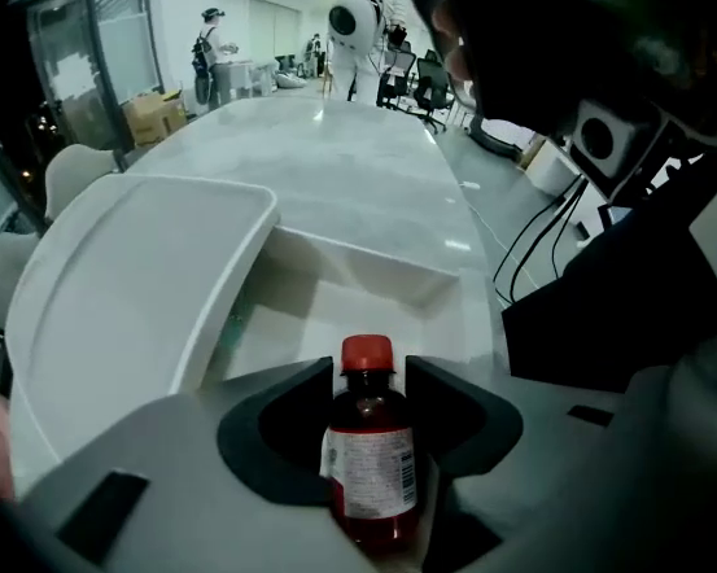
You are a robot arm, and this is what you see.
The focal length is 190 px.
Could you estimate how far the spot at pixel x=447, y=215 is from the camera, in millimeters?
268 millimeters or so.

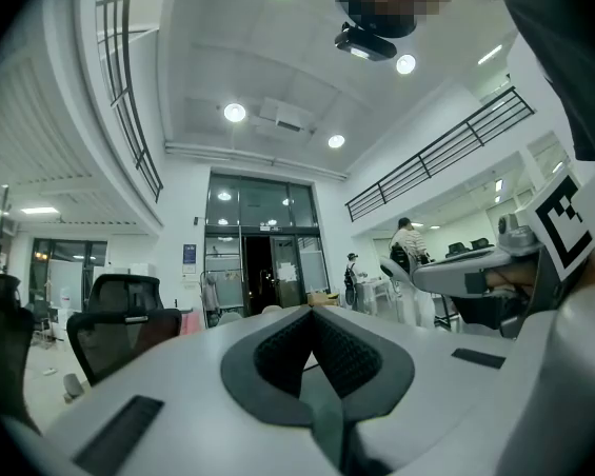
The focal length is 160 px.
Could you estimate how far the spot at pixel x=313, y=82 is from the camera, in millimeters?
3306 millimeters or so.

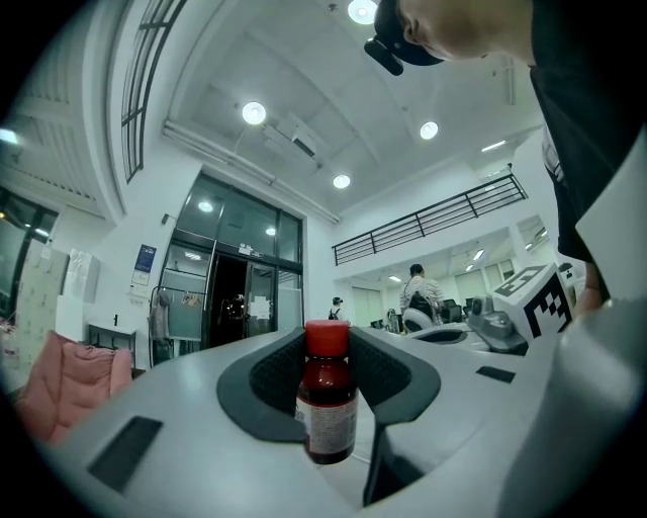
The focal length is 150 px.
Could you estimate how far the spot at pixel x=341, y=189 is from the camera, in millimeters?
5881 millimeters or so.

